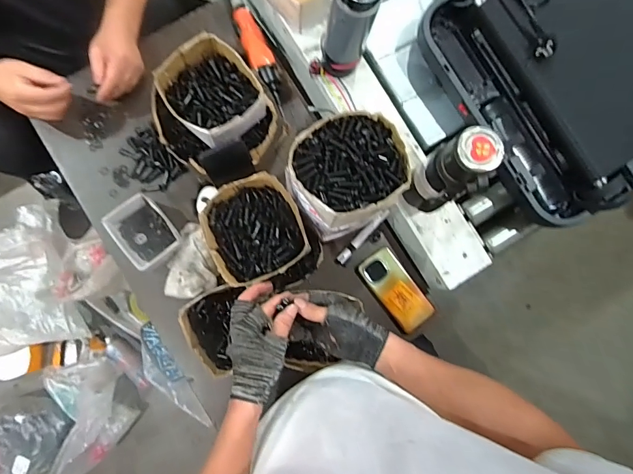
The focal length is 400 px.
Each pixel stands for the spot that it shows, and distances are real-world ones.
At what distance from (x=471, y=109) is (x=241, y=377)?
602 millimetres

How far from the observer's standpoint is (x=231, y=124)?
669 mm

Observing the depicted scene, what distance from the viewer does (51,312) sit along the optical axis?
1.221m

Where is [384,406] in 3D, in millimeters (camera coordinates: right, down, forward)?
(80, 199, 469)

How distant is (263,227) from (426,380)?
1.109 ft

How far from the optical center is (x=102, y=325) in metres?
1.344

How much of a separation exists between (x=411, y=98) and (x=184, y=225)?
509 mm

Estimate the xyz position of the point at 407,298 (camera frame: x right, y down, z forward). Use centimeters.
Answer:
(18.2, 12.3, 79.5)

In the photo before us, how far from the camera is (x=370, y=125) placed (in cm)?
57.1

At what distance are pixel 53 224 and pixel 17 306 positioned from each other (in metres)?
0.287

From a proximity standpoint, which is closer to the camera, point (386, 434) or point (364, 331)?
point (386, 434)

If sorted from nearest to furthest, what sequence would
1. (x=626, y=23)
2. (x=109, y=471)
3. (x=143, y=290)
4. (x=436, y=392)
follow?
(x=436, y=392) → (x=143, y=290) → (x=626, y=23) → (x=109, y=471)

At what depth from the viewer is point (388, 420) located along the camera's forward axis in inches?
17.07

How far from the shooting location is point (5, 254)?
1.179 meters

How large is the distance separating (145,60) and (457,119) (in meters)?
0.631

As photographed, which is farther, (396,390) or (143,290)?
(143,290)

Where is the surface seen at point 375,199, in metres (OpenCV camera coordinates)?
(0.081, -0.052, 0.555)

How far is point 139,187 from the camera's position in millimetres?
781

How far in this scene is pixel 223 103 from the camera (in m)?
0.695

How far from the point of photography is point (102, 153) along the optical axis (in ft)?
2.578

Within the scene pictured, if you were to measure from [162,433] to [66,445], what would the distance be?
0.322m

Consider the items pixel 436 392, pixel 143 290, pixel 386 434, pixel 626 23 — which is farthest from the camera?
pixel 626 23

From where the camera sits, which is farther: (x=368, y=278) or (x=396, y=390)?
(x=368, y=278)
